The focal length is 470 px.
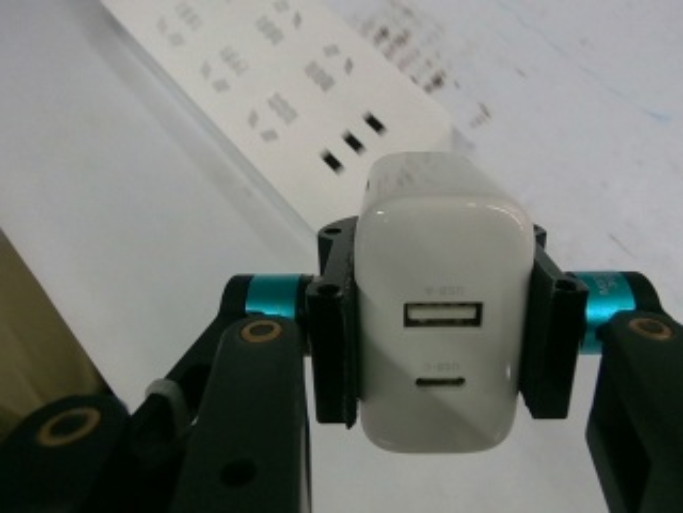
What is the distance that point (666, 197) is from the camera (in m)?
0.22

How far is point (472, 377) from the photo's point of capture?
9.0 cm

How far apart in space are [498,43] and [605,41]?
58mm

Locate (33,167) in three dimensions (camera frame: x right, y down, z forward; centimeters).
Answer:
(-18.5, -5.3, 29.4)

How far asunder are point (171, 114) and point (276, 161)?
95 millimetres

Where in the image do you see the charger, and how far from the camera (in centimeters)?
(440, 321), 8.7 centimeters

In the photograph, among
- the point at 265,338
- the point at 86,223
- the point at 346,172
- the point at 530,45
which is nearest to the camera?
the point at 265,338

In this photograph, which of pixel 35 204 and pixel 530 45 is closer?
pixel 530 45

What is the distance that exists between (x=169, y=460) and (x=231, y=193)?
21.5cm

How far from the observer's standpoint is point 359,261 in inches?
3.42

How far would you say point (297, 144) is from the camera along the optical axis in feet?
0.76

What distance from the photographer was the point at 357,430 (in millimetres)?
220

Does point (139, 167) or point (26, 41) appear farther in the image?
point (26, 41)

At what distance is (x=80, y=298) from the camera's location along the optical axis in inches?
10.50

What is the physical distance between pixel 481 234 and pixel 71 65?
0.32 m

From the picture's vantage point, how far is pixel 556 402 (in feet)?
0.28

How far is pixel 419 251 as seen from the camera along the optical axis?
8.4 centimetres

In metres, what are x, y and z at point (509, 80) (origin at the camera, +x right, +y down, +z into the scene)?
(0.093, -0.097, 0.248)
